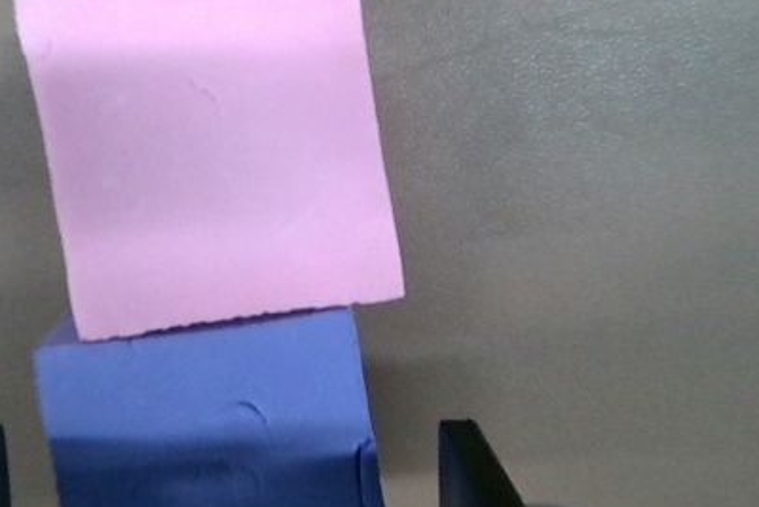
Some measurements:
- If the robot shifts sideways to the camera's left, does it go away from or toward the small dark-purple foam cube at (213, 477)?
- toward
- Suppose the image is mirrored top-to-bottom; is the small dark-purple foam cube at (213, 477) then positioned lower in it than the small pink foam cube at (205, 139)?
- no
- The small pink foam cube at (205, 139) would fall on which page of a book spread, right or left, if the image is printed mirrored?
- right
